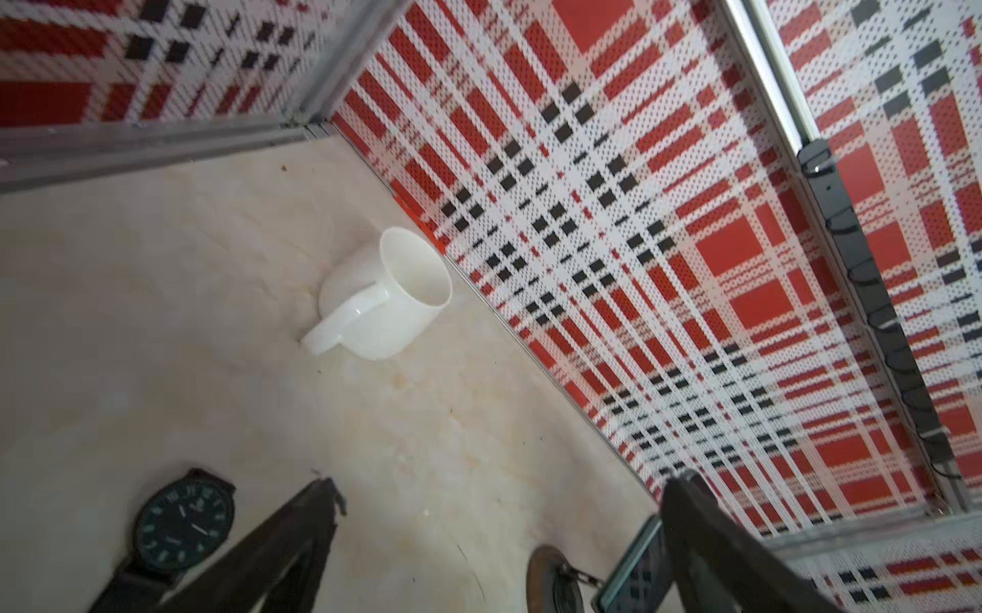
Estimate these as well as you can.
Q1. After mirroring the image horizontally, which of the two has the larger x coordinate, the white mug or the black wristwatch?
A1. The black wristwatch.

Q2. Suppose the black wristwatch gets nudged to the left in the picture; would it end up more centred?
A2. No.

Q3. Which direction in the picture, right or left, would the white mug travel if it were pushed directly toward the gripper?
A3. Right.

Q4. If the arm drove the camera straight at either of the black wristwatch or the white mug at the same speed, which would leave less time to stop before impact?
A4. The black wristwatch.

